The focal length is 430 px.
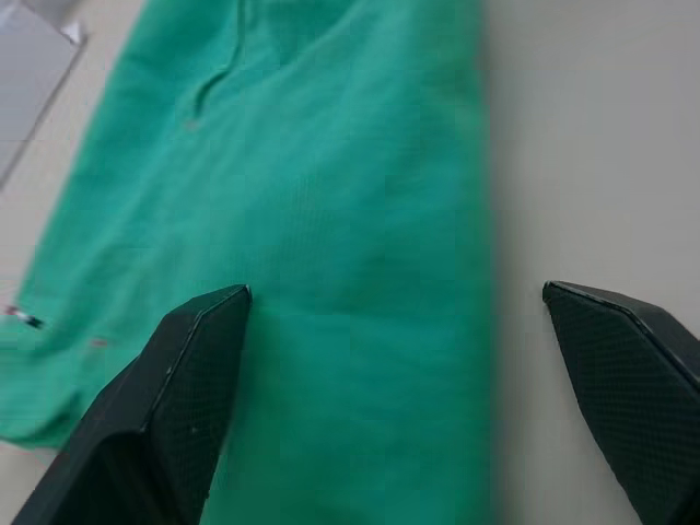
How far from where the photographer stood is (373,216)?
88 millimetres

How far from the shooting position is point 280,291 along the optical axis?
0.10m

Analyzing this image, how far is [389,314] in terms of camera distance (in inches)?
3.33

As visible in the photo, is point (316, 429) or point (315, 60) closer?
point (316, 429)

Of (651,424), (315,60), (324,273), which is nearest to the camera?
(651,424)

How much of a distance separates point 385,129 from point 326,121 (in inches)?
0.76

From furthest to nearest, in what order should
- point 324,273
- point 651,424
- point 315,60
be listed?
point 315,60 → point 324,273 → point 651,424

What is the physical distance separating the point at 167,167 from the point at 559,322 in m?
0.14

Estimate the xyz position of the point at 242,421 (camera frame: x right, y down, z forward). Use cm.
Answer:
(-2.2, 3.3, 8.7)

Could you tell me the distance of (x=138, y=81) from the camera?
189 millimetres

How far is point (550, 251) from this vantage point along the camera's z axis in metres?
0.10

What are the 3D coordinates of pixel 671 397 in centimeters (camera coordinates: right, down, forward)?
(4.7, 2.0, 6.2)

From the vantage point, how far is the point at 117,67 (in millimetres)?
193

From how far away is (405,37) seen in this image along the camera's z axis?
0.10 metres

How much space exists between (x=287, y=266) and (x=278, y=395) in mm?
28

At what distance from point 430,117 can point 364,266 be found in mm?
36

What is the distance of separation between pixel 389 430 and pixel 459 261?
0.03 metres

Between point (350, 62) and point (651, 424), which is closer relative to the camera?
point (651, 424)

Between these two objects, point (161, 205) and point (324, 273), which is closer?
point (324, 273)

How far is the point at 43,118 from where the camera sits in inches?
15.54

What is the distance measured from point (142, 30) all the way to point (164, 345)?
18.4 centimetres

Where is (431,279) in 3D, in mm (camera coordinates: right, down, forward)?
(16, 4, 84)

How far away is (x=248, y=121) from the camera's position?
136 mm
